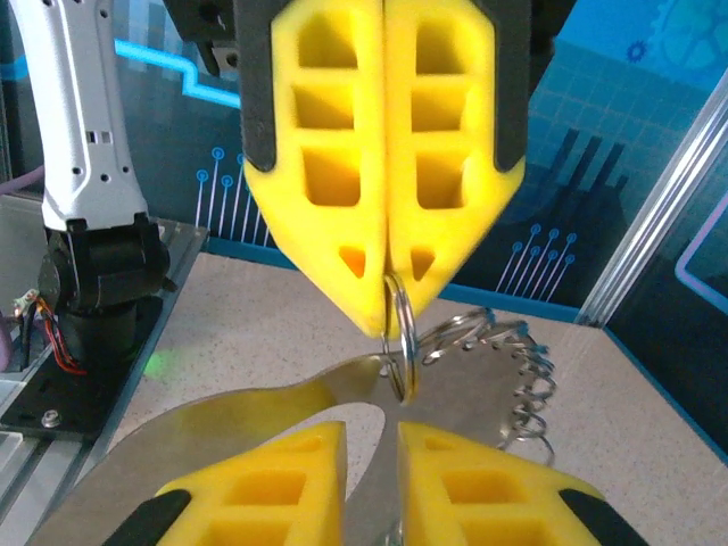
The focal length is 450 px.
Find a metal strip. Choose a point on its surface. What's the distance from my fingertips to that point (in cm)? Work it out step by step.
Where the fingertips would meet: pixel (372, 443), depth: about 9.3 cm
Metal strip: pixel (698, 150), depth: about 71.0 cm
Forward = object depth - fingertip depth = 71.0 - 9.3 = 61.7 cm
Right of the fingertips: about 53.6 cm
Down from the fingertips: about -23.9 cm
Total distance = sqrt(forward^2 + right^2 + down^2) = sqrt(61.7^2 + 53.6^2 + (-23.9)^2) = 85.2 cm
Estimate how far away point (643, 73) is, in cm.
66.5
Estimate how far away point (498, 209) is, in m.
0.081
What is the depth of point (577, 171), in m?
0.734
